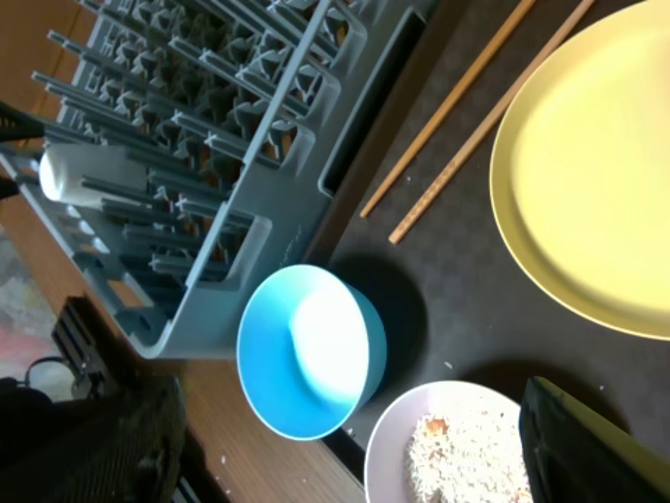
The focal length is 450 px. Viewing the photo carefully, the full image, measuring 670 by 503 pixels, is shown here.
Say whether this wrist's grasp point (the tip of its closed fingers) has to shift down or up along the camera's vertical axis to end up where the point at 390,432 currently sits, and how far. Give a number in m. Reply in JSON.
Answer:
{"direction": "down", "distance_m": 0.081}

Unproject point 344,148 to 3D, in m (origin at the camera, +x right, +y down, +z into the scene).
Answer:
(0.007, -0.078, 0.346)

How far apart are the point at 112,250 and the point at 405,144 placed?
0.30 meters

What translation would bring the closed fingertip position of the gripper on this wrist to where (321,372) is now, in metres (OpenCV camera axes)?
(-0.012, 0.060, 0.261)

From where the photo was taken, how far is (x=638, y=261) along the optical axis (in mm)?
246

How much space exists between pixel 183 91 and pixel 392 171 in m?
0.28

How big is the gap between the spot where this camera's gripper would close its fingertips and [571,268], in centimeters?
22.1

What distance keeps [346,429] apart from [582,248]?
0.21 m

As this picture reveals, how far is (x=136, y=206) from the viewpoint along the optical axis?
48.3 cm

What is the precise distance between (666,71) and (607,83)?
2.9 centimetres

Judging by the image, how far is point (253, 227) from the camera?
333 millimetres

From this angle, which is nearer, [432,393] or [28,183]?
[432,393]

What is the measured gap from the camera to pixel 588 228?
0.26 meters

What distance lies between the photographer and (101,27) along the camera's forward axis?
2.020 feet

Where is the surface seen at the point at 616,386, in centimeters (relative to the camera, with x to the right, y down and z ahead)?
(15.6, 7.5, 24.6)

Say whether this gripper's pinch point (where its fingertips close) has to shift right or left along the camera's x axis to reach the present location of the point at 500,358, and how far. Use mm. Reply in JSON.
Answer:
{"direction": "right", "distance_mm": 103}

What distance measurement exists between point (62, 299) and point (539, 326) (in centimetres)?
61.6

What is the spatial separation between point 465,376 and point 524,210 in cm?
11.4

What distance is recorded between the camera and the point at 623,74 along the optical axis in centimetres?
26.1

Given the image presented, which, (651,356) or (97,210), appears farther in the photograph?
(97,210)

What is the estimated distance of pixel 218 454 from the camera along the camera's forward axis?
1.372 ft

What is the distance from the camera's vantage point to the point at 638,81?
25.6cm

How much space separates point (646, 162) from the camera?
250 mm

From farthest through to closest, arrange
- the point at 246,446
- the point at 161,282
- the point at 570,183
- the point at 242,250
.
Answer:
1. the point at 161,282
2. the point at 246,446
3. the point at 242,250
4. the point at 570,183

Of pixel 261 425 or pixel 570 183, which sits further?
pixel 261 425

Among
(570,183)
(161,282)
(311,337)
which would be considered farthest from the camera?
(161,282)

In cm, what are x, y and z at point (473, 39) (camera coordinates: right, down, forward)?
(10.0, -15.2, 32.1)
